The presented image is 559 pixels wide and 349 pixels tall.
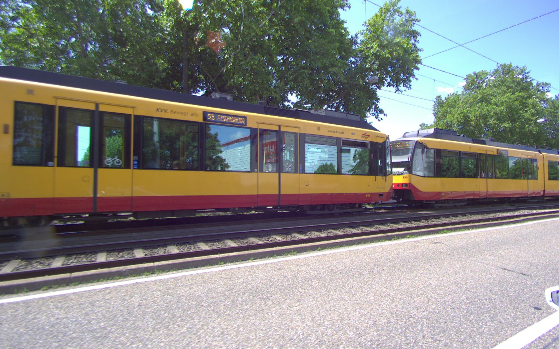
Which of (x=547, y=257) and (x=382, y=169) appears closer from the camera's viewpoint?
(x=547, y=257)

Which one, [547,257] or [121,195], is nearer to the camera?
[547,257]

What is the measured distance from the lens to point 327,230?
27.6 ft

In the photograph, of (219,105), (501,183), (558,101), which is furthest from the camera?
(558,101)

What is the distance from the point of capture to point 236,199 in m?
8.60

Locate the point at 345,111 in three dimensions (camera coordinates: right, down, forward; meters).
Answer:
(2.55, -2.51, 11.47)

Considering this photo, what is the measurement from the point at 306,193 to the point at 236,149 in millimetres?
2876

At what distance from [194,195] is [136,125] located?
334 centimetres

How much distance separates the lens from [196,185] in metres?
7.95

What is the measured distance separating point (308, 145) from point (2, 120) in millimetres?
7847

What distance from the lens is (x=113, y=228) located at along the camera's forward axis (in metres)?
7.41

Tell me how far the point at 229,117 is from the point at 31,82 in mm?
4531

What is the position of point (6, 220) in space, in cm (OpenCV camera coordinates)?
(-606, 93, 631)

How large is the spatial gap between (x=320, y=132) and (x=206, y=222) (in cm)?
493

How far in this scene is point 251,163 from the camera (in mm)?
11524

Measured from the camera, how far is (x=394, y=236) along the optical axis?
22.7 ft

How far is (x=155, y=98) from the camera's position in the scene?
24.7ft

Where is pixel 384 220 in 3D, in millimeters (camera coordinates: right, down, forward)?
(3689, 1517, 10297)

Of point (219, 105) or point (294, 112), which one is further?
point (294, 112)

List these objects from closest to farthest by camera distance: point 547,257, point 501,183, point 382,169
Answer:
point 547,257 < point 382,169 < point 501,183

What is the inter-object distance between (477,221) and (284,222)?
6.05m

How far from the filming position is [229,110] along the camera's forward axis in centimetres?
854

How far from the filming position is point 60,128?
6460 mm
